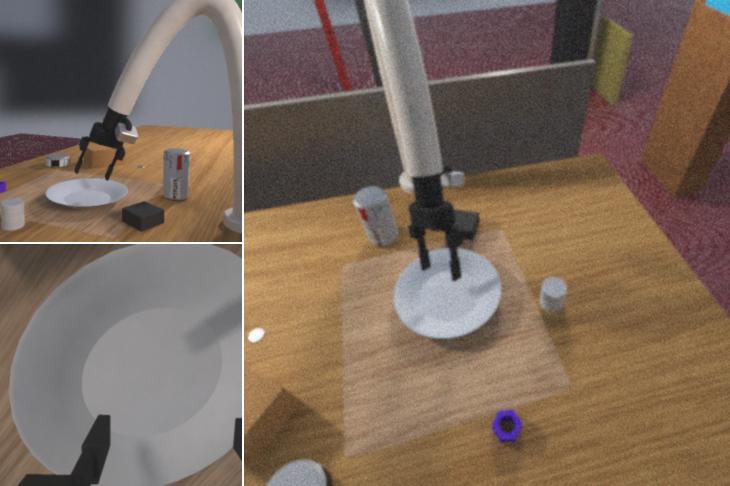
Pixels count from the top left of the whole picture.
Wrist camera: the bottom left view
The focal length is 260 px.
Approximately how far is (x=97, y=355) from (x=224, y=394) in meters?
0.119

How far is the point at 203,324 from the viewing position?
0.626 ft

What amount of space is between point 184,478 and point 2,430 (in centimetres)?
18.9

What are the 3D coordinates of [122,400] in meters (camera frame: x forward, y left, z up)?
(0.208, -0.001, -0.028)

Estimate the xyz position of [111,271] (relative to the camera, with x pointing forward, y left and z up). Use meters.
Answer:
(0.145, 0.005, 0.051)

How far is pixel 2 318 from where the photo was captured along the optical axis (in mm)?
166

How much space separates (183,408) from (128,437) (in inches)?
2.15

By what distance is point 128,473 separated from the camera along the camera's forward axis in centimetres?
22.8

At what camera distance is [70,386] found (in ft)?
0.619

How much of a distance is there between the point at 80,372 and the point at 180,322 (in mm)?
80

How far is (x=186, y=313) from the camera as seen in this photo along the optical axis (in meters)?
0.184

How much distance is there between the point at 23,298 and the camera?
16.3 centimetres

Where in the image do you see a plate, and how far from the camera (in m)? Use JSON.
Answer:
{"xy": [148, 361], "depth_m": 0.196}

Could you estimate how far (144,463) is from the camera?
0.232 meters

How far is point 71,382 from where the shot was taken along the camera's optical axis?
0.616 ft
